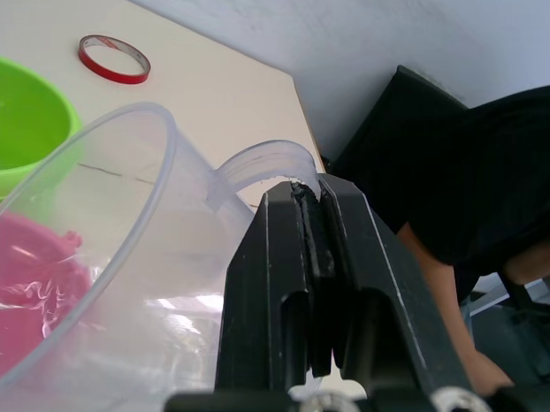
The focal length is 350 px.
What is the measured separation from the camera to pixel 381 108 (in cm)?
79.5

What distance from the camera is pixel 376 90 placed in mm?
780

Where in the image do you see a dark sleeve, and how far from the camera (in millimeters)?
(454, 259), 626 millimeters

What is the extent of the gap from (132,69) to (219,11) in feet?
0.735

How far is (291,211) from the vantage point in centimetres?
6.8

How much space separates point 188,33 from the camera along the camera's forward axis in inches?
25.37

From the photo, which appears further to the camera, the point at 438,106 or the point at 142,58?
the point at 438,106

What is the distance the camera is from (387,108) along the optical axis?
0.793 meters

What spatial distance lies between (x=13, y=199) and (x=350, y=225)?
7.99 inches

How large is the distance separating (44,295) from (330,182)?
170 millimetres

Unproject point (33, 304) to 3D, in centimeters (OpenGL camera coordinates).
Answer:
(-12.1, -4.9, -17.3)

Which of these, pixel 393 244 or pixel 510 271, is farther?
pixel 510 271

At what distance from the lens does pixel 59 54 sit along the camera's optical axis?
0.415 m

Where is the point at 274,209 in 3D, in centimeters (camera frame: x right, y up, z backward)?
(0.0, -0.1, -6.9)

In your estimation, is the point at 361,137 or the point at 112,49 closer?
the point at 112,49

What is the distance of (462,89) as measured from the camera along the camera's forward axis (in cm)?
80.9

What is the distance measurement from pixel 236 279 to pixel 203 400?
0.019 meters

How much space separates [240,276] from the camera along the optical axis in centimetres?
6.1
